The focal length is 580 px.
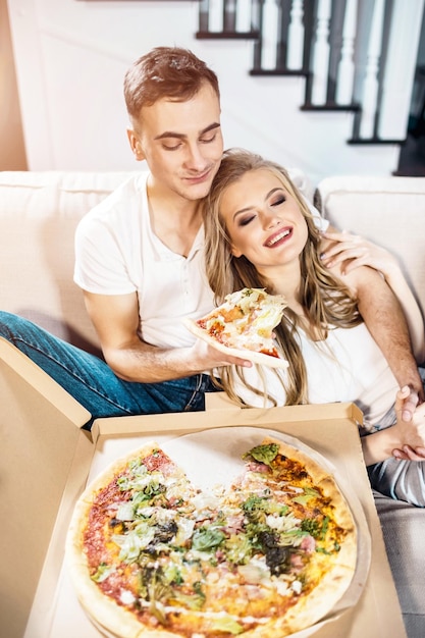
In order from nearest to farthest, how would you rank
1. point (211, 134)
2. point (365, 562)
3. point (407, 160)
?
point (365, 562), point (211, 134), point (407, 160)

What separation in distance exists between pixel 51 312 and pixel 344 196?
0.84 meters

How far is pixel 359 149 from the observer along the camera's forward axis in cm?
171

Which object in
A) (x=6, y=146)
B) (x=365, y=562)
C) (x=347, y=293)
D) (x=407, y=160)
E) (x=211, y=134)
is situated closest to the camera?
(x=365, y=562)

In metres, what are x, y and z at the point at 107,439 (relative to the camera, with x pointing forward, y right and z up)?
(1.16, -0.21, -0.24)

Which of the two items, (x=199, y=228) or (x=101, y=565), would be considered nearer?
(x=101, y=565)

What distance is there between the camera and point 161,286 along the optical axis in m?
1.33

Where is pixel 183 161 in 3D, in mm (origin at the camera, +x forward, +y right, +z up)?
(1124, -55, 305)

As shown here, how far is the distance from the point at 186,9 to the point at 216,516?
112 centimetres

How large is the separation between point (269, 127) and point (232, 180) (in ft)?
1.49

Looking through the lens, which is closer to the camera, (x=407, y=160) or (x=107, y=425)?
(x=107, y=425)

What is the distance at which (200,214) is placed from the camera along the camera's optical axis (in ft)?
4.12

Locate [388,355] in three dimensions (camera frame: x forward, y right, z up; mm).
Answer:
(1311, 398, -82)

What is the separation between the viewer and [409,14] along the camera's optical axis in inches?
59.3

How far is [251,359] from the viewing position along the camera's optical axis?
3.61 feet

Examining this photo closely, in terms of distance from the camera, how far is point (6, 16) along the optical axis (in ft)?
4.60

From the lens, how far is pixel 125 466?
3.63ft

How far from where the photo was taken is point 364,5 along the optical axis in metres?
1.59

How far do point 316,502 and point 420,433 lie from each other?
0.96 ft

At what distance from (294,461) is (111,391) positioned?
0.51 metres

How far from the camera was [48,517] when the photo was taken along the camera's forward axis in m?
1.02

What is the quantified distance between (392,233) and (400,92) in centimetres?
49

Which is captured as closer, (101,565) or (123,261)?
(101,565)
